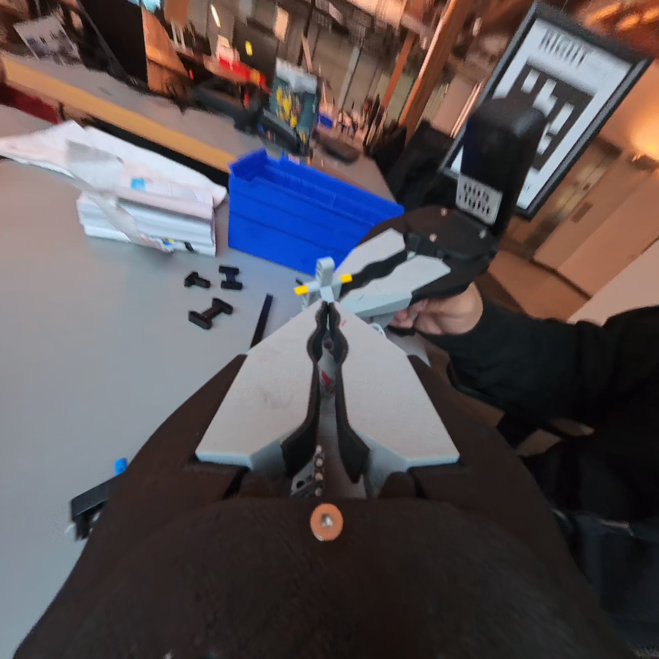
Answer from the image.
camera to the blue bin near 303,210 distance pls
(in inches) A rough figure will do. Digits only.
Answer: 14
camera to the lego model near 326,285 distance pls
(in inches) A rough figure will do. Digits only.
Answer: 7
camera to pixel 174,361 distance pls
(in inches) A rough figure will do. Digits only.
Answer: 9
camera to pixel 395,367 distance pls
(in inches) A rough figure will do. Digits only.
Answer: 4
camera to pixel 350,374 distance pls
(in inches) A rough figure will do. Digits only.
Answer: 3
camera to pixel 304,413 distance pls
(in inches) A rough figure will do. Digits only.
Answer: 3
